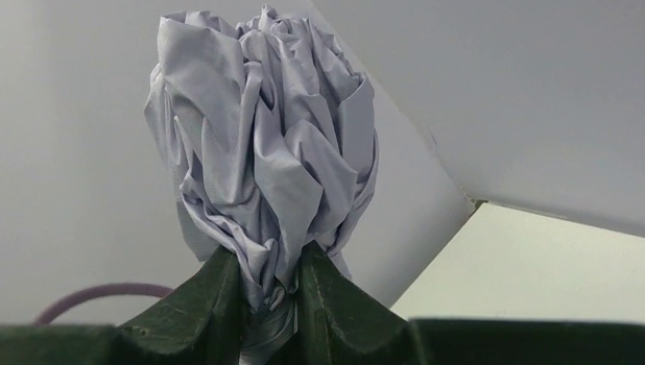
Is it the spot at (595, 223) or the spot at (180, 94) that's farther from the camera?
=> The spot at (595, 223) is further.
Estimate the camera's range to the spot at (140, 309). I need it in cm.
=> Somewhere near 71.4 cm.
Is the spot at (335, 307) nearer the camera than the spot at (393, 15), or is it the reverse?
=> The spot at (335, 307), it seems.
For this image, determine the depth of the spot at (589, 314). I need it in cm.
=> The camera is 60.5 cm from the spot at (589, 314).
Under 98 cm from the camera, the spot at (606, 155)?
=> Yes.
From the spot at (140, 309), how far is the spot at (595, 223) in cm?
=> The distance is about 71.9 cm.
